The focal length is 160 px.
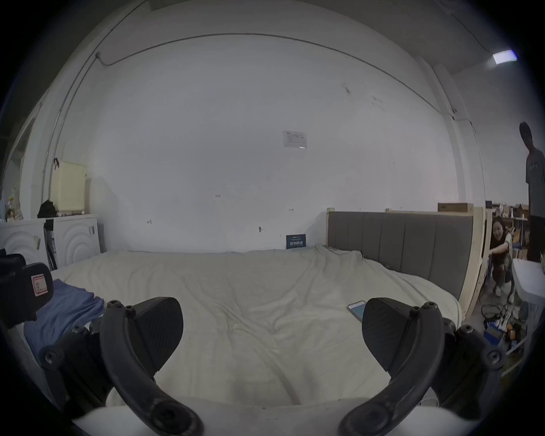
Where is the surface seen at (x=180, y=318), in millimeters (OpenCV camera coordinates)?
(-54, 59, 75)

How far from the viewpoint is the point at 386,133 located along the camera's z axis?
155.9 cm

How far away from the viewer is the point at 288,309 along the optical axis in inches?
18.98

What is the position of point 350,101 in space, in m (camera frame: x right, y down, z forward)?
(0.902, -1.353, 1.458)

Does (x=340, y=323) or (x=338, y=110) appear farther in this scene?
(x=338, y=110)

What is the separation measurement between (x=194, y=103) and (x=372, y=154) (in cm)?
190.0

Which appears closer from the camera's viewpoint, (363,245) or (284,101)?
(363,245)

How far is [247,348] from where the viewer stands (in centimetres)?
31.7

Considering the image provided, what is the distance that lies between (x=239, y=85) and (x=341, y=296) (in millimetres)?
1844

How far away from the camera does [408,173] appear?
1646 mm

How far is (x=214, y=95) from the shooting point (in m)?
1.215

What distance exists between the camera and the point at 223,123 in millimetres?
1251

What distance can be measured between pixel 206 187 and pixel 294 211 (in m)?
0.759

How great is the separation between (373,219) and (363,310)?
0.536m

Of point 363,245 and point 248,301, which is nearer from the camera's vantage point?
point 248,301

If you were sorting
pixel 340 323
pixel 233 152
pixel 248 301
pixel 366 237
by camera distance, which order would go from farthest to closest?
1. pixel 233 152
2. pixel 366 237
3. pixel 248 301
4. pixel 340 323

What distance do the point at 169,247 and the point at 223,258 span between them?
1.843ft

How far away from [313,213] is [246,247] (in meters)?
0.650

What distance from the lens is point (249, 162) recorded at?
131.0 cm

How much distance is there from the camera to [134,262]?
0.793 meters

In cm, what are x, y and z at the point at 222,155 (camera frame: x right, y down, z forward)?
(-41.6, -52.0, 126.5)

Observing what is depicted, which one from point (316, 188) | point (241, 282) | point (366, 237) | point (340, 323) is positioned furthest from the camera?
point (316, 188)

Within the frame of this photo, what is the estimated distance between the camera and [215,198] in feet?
4.165
